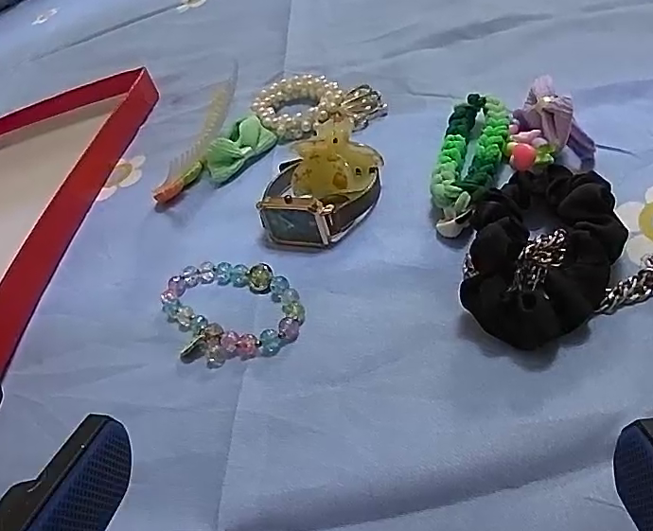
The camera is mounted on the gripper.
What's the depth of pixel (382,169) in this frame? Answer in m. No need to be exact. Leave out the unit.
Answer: 0.29
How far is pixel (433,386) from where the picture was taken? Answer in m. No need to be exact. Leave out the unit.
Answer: 0.20
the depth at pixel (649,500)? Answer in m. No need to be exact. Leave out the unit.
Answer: 0.09
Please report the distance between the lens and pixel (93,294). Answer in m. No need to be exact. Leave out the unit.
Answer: 0.29
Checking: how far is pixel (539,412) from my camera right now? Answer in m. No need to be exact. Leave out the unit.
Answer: 0.18
